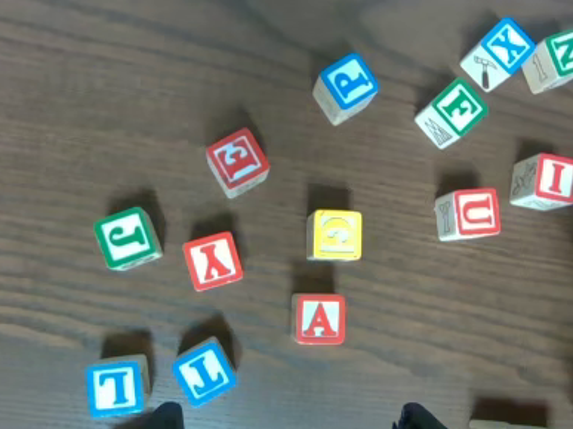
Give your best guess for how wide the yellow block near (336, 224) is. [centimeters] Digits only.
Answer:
3.2
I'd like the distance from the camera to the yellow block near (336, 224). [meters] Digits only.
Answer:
0.301
